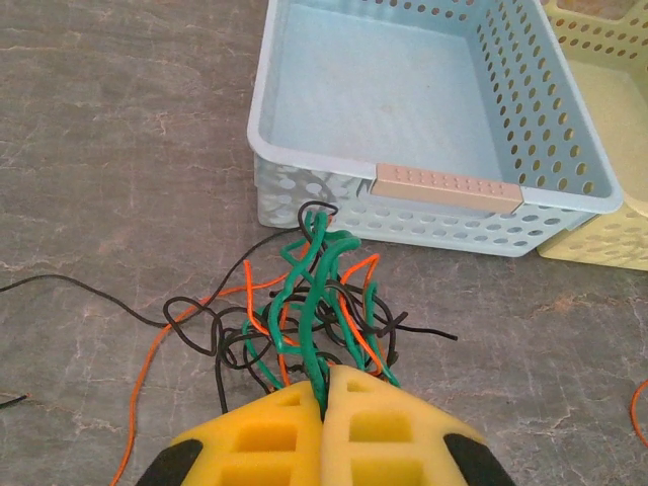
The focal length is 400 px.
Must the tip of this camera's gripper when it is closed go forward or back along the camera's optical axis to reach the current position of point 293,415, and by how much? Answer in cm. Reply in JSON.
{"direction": "back", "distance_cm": 2.2}

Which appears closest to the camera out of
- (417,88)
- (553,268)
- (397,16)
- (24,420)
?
(24,420)

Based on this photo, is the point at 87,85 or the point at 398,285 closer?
the point at 398,285

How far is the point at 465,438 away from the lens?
6.2 centimetres

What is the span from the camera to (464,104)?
0.36m

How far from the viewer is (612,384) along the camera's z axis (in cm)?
25.7

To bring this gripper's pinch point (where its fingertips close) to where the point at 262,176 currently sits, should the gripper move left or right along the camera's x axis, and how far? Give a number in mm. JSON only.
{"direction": "left", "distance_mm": 31}

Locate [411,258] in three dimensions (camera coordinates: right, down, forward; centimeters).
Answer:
(6.4, 1.0, 27.6)

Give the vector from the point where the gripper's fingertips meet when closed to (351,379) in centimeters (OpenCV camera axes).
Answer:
(0.6, -0.5, -0.7)

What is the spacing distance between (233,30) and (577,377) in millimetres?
389

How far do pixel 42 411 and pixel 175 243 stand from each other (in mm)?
109

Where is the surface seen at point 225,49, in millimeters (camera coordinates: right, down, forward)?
(-82, -171, 347)

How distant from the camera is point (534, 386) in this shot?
0.25m

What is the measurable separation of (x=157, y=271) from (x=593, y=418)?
0.28 metres

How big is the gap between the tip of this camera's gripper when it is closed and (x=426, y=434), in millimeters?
34

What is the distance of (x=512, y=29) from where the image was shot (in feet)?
1.11

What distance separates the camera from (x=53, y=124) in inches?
10.80

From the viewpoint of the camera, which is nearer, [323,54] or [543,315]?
[543,315]

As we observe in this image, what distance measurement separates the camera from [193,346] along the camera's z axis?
0.713ft

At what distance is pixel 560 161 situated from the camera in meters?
0.26

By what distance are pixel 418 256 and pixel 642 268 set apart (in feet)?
0.60

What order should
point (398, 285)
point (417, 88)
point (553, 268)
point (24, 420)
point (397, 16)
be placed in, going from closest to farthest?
point (24, 420), point (398, 285), point (553, 268), point (417, 88), point (397, 16)

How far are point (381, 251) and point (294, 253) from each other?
61 mm

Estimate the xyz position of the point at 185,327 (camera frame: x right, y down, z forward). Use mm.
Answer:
(-75, 47, 224)

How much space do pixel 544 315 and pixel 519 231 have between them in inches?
2.68

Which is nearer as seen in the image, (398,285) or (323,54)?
(398,285)

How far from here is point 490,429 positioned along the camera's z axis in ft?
0.75
